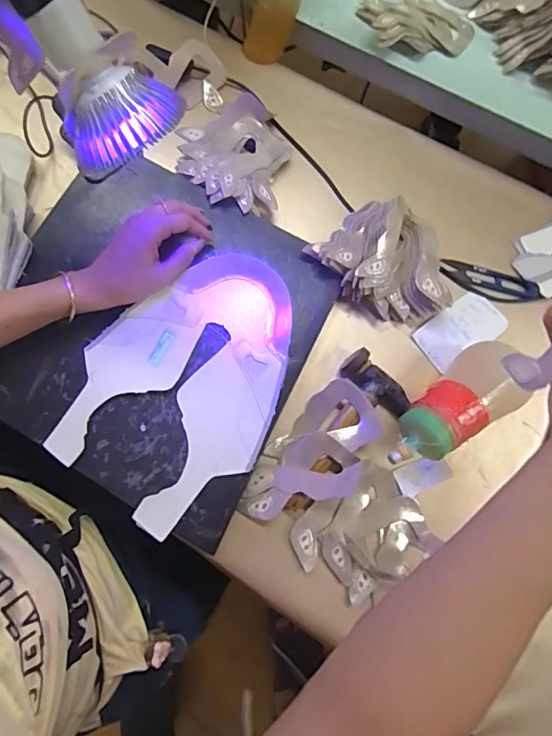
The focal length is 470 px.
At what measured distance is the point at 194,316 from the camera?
452 mm

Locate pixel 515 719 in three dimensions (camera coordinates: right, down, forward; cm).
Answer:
(18.5, 27.4, 46.3)

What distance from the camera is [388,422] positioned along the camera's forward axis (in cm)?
49.4

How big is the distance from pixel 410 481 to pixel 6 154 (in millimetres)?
539

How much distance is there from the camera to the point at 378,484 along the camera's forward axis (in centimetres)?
48.0

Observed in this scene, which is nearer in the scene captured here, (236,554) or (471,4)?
(236,554)

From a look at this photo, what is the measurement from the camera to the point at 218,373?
1.470 feet

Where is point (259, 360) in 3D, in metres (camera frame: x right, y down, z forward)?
(-0.020, -0.011, 0.450)

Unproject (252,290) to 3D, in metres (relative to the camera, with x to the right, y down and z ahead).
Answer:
(-0.026, -0.080, 0.459)

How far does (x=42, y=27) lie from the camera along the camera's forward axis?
24.2 cm

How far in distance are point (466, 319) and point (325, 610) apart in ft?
1.026

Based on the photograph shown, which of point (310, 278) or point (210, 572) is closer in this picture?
point (310, 278)

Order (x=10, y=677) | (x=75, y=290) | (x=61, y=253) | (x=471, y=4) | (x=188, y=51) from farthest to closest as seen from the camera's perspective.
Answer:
(x=471, y=4), (x=188, y=51), (x=61, y=253), (x=75, y=290), (x=10, y=677)

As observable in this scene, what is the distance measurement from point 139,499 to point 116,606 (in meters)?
0.105

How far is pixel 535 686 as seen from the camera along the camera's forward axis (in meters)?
0.476

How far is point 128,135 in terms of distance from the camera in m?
0.280

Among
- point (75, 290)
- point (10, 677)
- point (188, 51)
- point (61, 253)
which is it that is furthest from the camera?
point (188, 51)

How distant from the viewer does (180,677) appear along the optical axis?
3.153 ft

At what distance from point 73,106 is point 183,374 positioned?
0.825ft

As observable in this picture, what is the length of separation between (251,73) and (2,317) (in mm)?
423

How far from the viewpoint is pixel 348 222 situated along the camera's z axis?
495 millimetres

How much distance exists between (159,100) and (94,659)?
1.421ft

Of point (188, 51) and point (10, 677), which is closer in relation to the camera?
point (10, 677)
